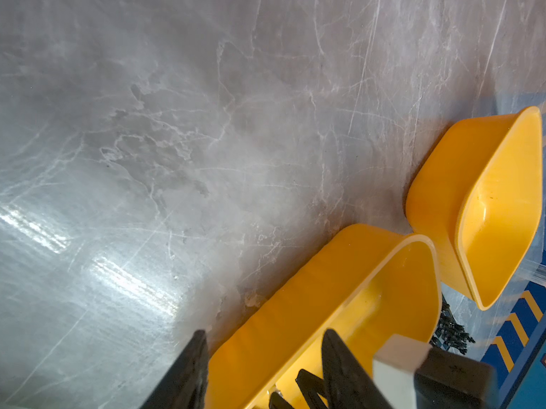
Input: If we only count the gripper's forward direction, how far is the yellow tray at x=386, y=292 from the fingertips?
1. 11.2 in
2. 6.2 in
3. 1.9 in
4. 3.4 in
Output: 2
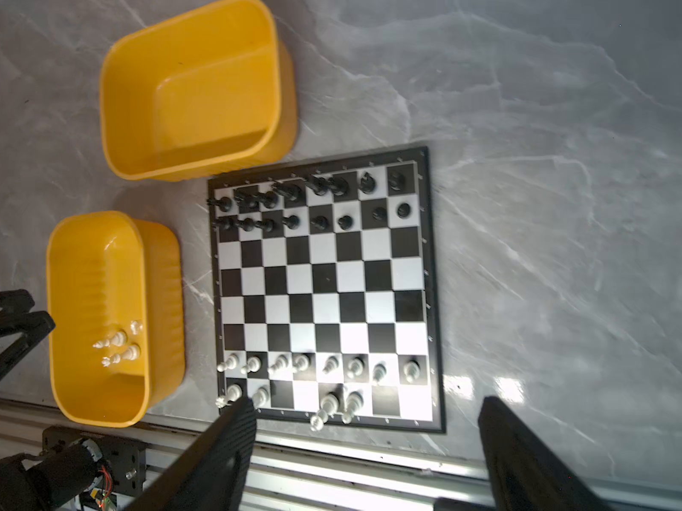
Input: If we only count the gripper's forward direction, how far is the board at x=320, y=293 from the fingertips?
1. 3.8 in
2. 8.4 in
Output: 2
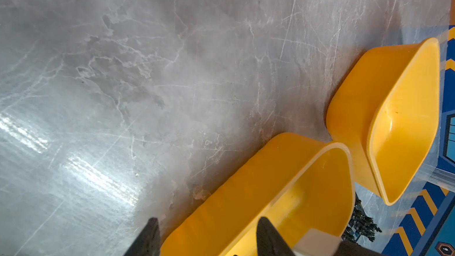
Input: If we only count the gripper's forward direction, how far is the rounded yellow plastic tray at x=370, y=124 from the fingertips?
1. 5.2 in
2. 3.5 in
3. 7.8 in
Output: 1
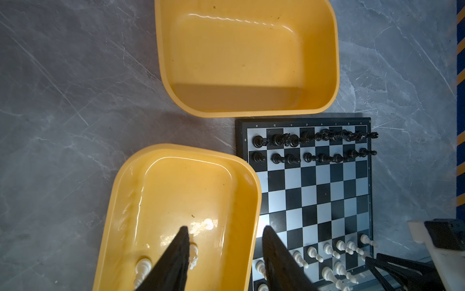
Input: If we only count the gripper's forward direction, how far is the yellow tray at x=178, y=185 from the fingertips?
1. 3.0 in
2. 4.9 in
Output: 2
